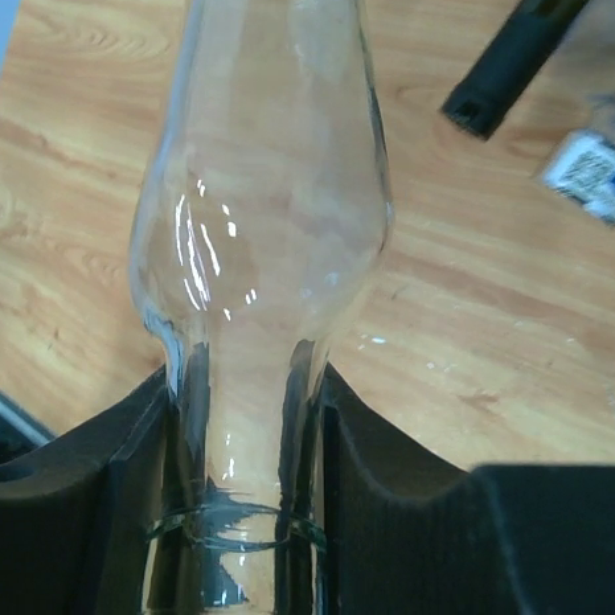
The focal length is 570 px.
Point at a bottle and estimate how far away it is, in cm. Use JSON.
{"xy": [524, 42], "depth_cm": 26.2}
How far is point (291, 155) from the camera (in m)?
0.117
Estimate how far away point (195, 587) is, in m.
0.092
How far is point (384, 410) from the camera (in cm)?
37.8
